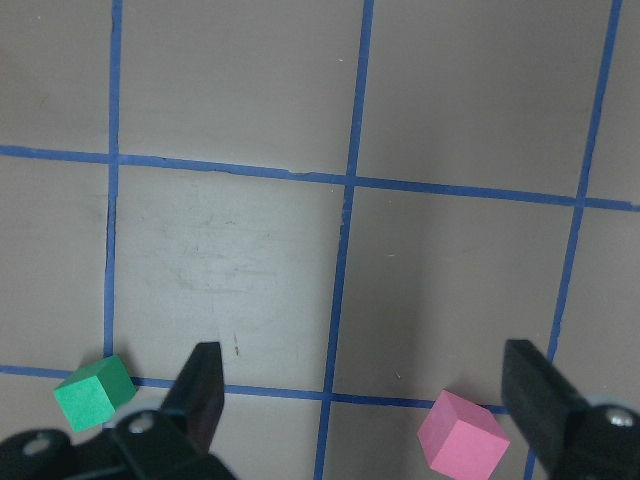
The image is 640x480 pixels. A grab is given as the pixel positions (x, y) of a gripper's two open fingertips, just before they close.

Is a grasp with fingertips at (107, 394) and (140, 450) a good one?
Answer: No

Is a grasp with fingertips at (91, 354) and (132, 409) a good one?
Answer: Yes

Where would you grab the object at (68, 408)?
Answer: [[71, 354], [124, 420]]

